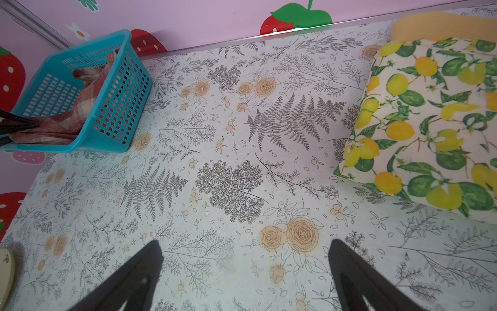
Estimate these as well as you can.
the mustard-yellow skirt @ column 435, row 24 side relative to gripper (left/right) ... right
lateral correction for the lemon-print skirt @ column 430, row 129 ... right
jaw tips to the mustard-yellow skirt @ column 435, row 24 forward along the gripper's pointing direction ... 22cm
